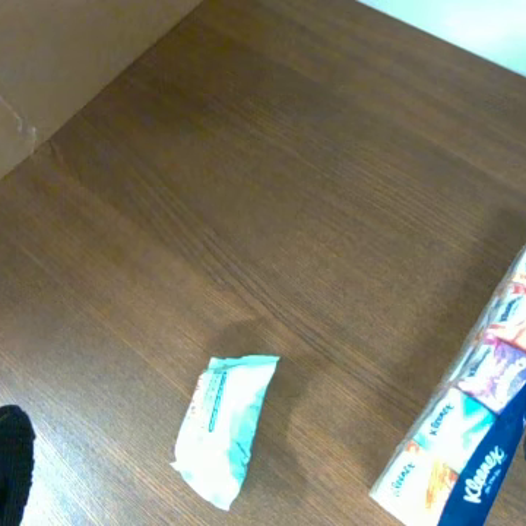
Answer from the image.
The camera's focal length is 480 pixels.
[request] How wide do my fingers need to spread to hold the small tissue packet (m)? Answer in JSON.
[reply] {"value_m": 0.060}
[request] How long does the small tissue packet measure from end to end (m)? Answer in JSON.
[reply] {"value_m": 0.114}
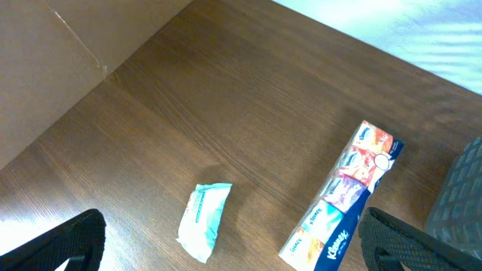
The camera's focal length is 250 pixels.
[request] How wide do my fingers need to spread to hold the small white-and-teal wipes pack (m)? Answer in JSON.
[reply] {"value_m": 0.060}
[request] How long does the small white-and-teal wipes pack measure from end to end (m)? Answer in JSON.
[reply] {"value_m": 0.113}
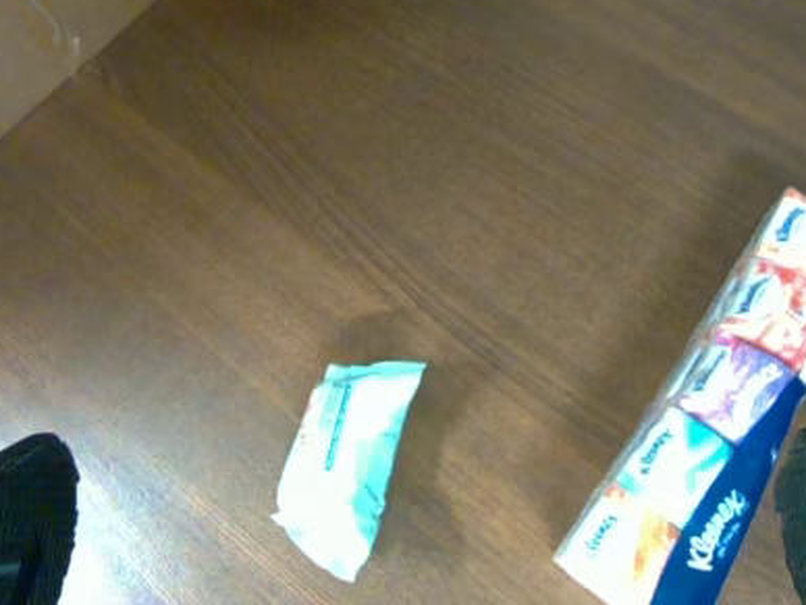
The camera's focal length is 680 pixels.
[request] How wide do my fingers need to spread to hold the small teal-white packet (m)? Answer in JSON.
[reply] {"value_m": 0.061}
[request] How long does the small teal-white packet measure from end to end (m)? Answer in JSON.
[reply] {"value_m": 0.113}
